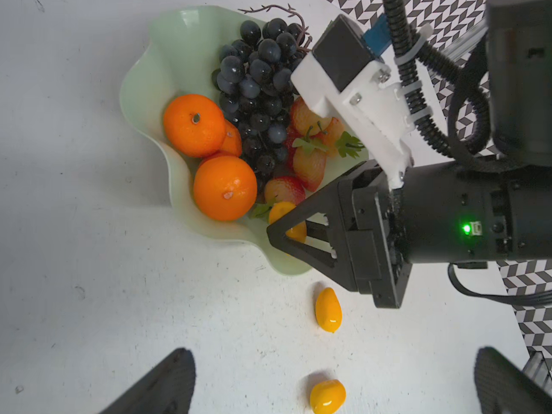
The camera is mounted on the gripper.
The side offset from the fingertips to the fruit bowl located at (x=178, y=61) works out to 10.9 cm to the left.
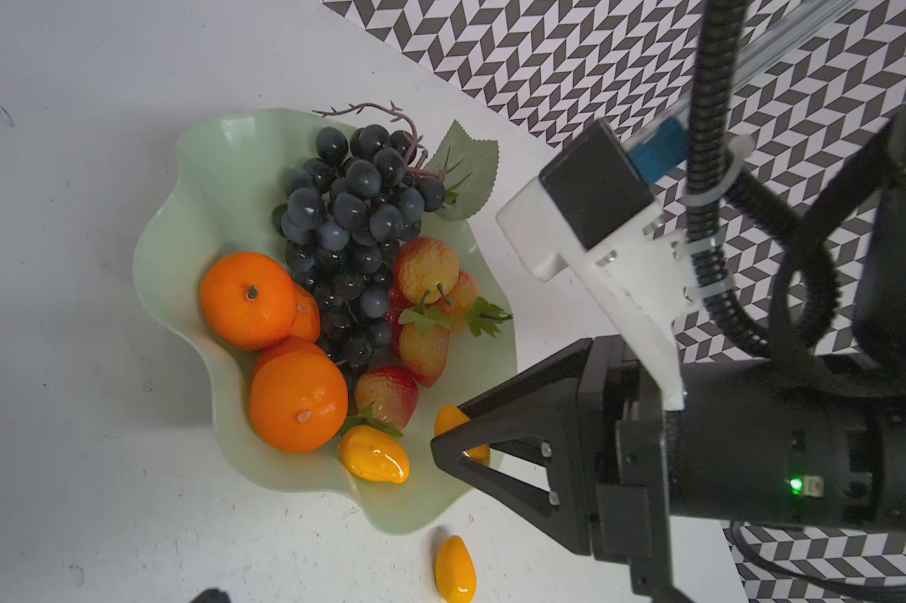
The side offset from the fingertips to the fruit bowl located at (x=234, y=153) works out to 9.1 cm to the left.
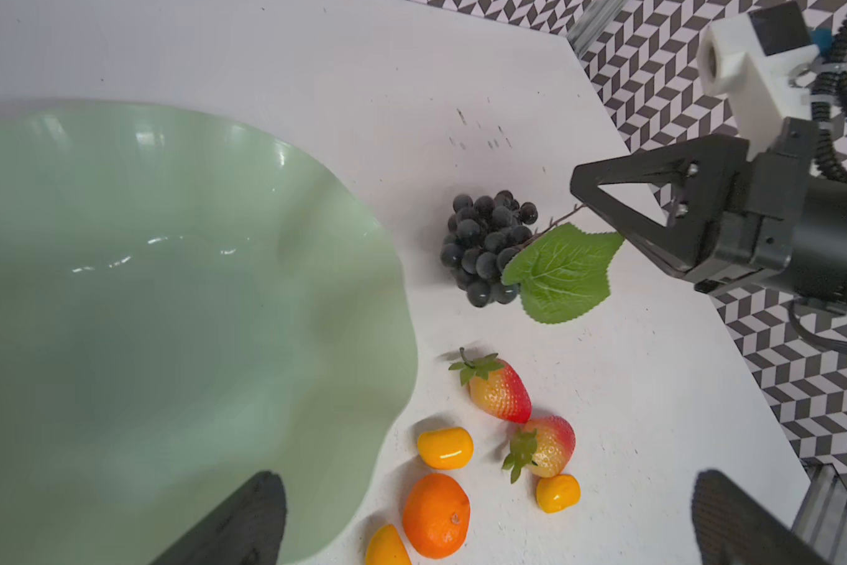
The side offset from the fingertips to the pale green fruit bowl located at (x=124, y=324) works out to 17.3 cm to the left.
